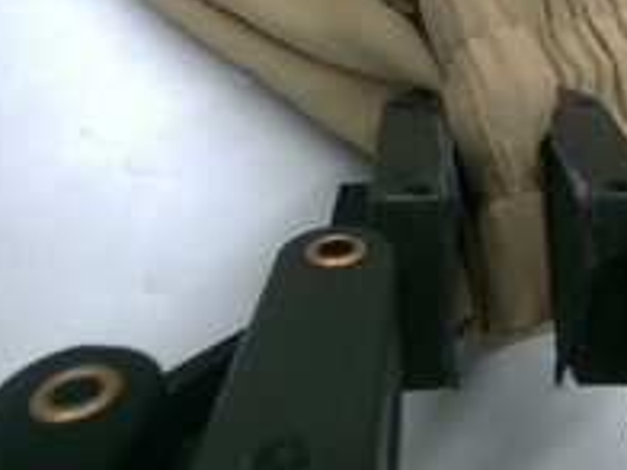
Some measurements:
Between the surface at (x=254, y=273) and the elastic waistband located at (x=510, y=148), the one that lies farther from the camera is the surface at (x=254, y=273).
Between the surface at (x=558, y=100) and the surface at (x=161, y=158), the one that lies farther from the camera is the surface at (x=161, y=158).
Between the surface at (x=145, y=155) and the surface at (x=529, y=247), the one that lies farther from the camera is the surface at (x=145, y=155).
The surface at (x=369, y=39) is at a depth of 0.10 meters.
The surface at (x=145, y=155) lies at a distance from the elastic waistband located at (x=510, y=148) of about 0.06 meters.
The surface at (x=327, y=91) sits 0.11 meters from the camera.
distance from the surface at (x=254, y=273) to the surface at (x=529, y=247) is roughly 0.04 meters
